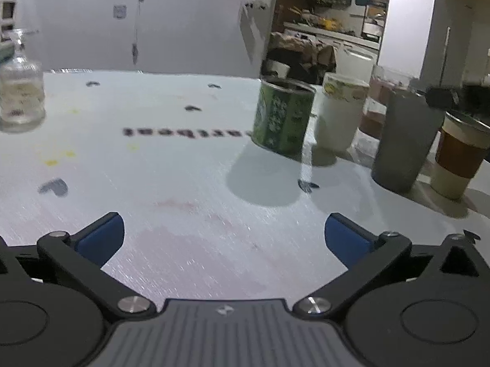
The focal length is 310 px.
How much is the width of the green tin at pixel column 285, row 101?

Around 7 cm.

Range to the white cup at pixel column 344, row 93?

Around 37 cm.

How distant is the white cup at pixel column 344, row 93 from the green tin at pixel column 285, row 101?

Around 8 cm.

